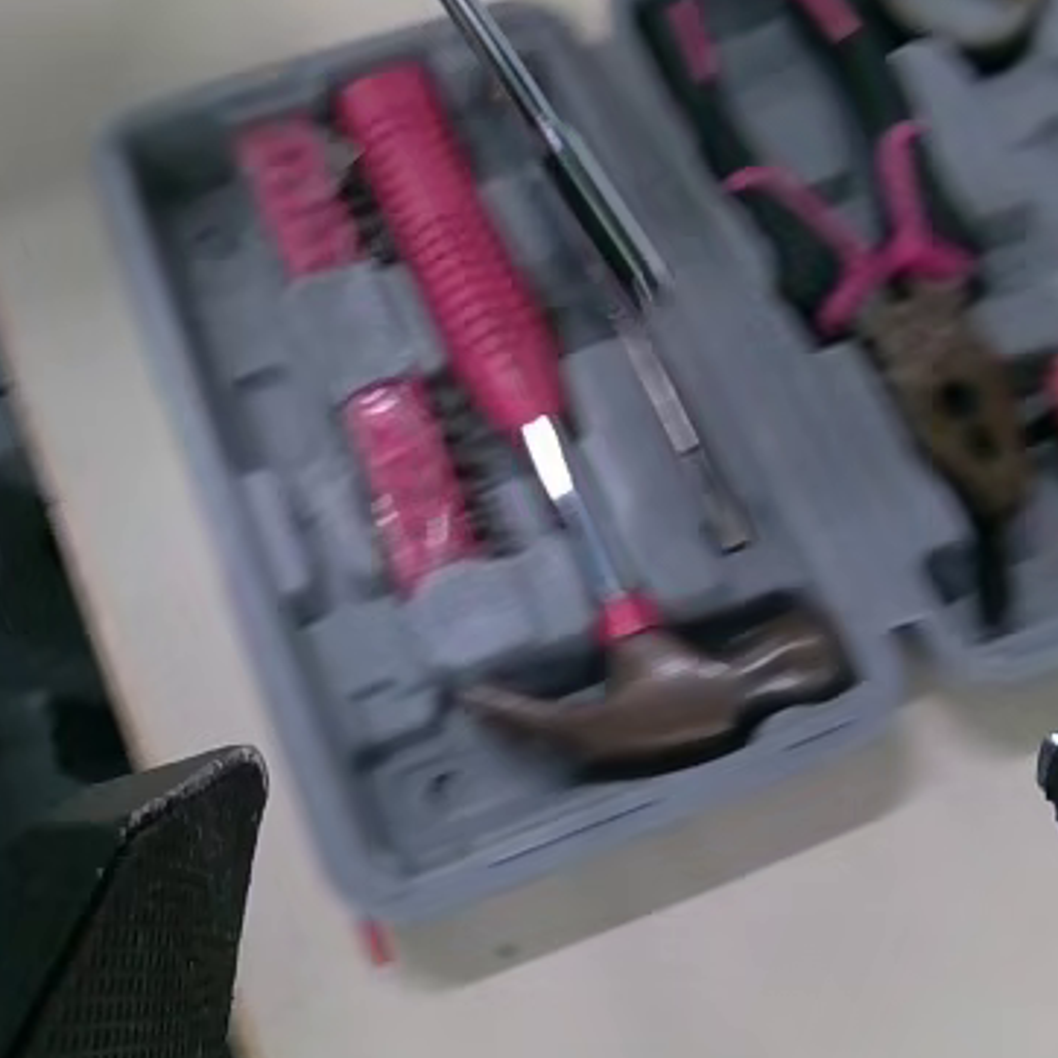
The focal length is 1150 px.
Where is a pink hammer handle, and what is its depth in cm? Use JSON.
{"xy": [504, 352], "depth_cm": 24.9}
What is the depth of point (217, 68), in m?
0.293
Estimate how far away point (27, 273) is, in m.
0.274
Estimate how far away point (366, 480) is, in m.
0.241
